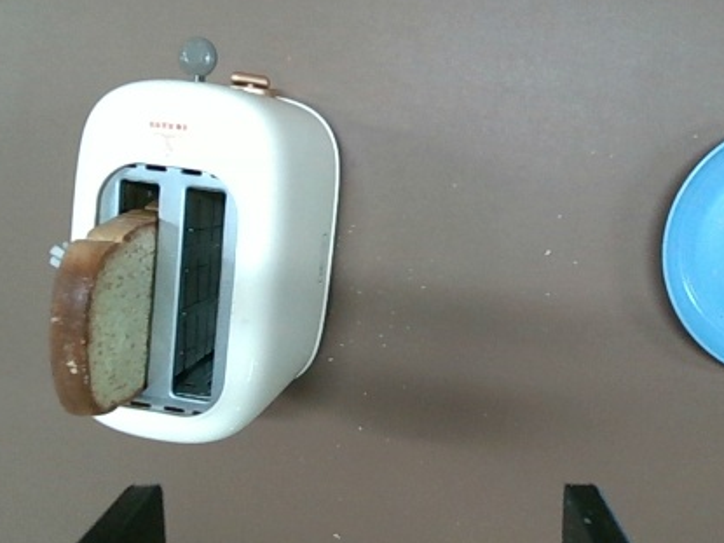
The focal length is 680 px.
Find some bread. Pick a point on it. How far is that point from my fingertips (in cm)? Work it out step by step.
Where the fingertips would meet: at (366, 499), depth ≈ 16.4 cm
Bread: at (107, 271), depth ≈ 34.9 cm
Ahead = object depth - fingertip depth = 34.9 - 16.4 = 18.5 cm
Right of the fingertips ≈ -14.6 cm
Down from the fingertips ≈ -4.8 cm
Distance = √(ahead² + right² + down²) = √(18.5² + (-14.6)² + (-4.8)²) = 24.1 cm
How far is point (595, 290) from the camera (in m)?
0.533
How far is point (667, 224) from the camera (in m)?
0.497
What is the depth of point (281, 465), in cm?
58.0
